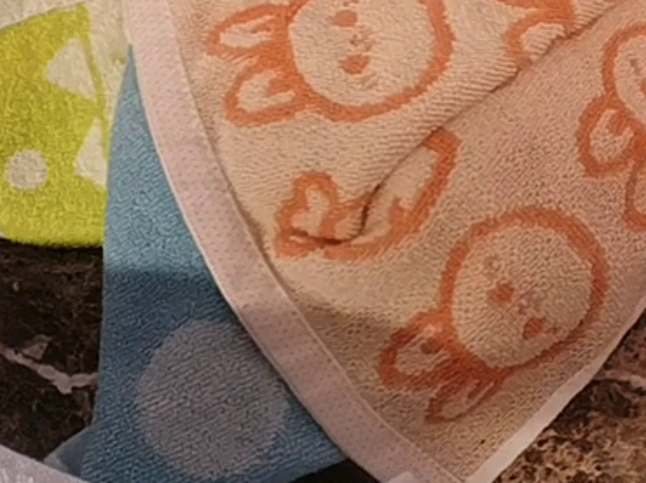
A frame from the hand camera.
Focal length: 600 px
### Distance of the spot at pixel 191,28 from the lens?
0.161 m.

### closer to camera: the spot at pixel 82,51 or the spot at pixel 489,187?
The spot at pixel 489,187.

### Give an estimate of the distance between the spot at pixel 191,28 and the spot at pixel 550,380.
0.144 m.

### At what distance from the camera does the spot at pixel 339,314 appear?
0.160 m.

### how far away is the spot at pixel 550,380 from the camera in this shot
0.161 m.

### Where along the depth axis is the spot at pixel 281,429, counting from the camera?
0.163 m.

### dist the spot at pixel 339,314 to the spot at pixel 632,40?
0.119 m.

### Under 0.3 m from the camera, the spot at pixel 632,40?
Yes.

